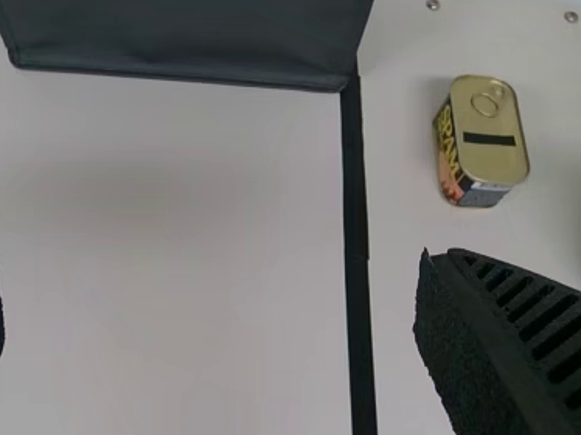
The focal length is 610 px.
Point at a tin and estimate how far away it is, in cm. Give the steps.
Position in the image: (477, 125)
Endpoints: (475, 77), (487, 206)
Span in the image = √((487 - 475)² + (206 - 77)²) = 130 px
Actual span ≈ 10.8 cm
Depth = focal length × actual span / span in the image = 610 × 10.8 / 130 = 50.7 cm
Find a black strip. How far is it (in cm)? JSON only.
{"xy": [353, 159], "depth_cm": 51.2}
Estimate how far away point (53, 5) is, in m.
0.466
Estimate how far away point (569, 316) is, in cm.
8.7
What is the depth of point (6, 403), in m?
0.411
